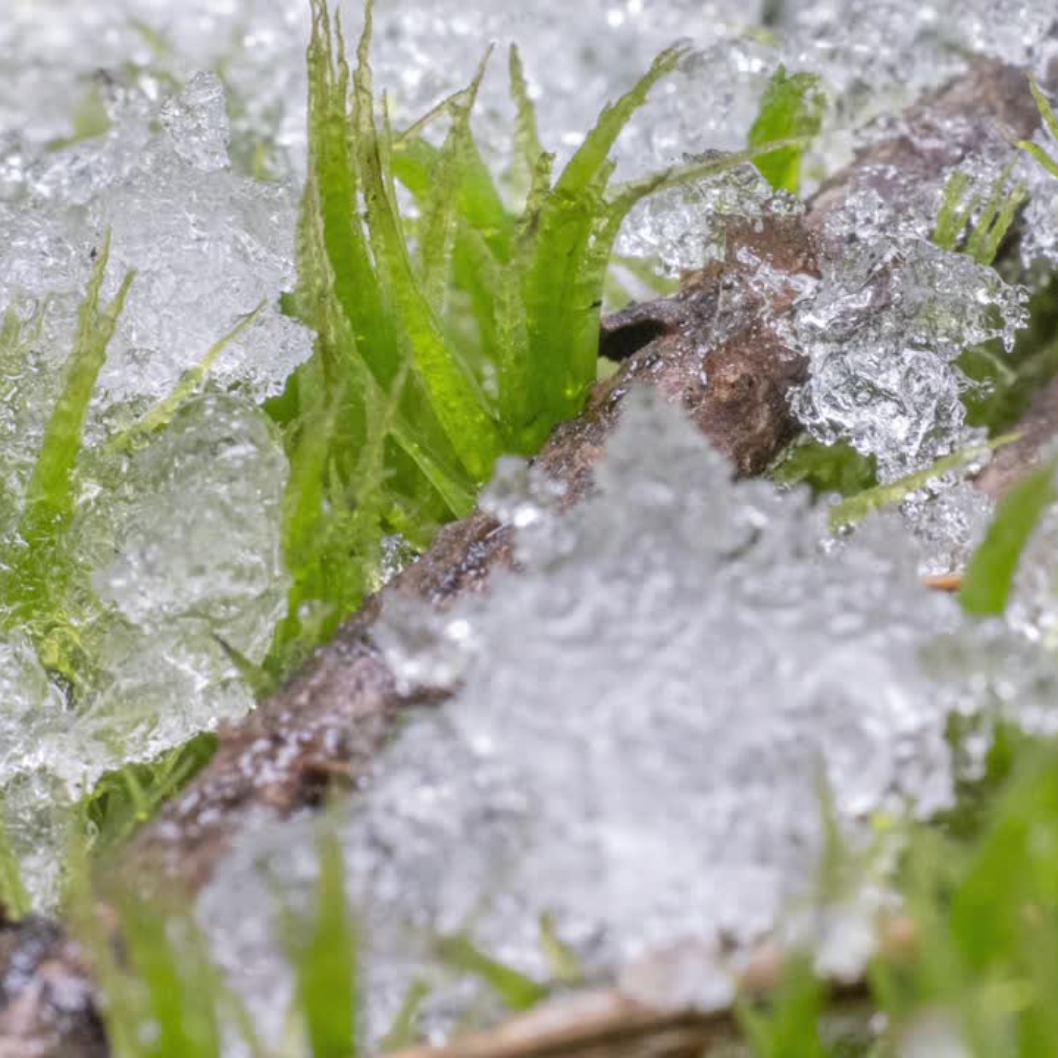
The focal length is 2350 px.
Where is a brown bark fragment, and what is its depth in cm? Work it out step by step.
Location: (653, 350)
Opposite edges: (149, 877), (1014, 72)
Size in the image = √((1014 − 149)² + (877 − 72)²) = 1182 px
Physical size ≈ 2.8 cm
Depth = focal length × physical size / size in the image = 2350 × 2.8 / 1182 = 5.6 cm
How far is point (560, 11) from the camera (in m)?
0.083
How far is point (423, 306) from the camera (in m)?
0.055
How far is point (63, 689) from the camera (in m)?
0.056
